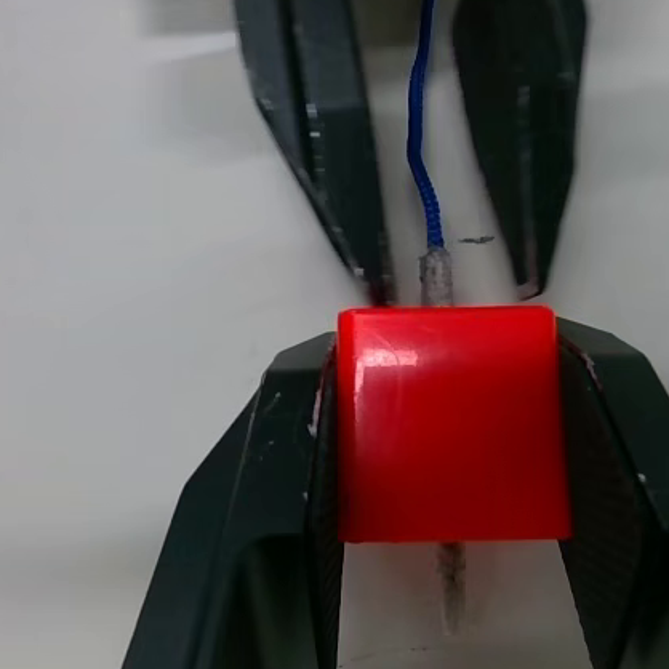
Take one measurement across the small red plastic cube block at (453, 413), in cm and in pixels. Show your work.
Physical size ≈ 2.9 cm
Endpoints: (452, 308), (456, 542)
Size in the image = √((456 - 452)² + (542 - 308)²) = 234 px
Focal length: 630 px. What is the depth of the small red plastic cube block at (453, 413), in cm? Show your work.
Distance = focal length × physical size / size in the image = 630 × 2.9 / 234 = 7.8 cm
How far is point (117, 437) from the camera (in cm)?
10.9
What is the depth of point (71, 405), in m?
0.11
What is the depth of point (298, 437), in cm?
6.7
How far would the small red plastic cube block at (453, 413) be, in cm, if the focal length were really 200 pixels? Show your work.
Distance = focal length × physical size / size in the image = 200 × 2.9 / 234 = 2.5 cm
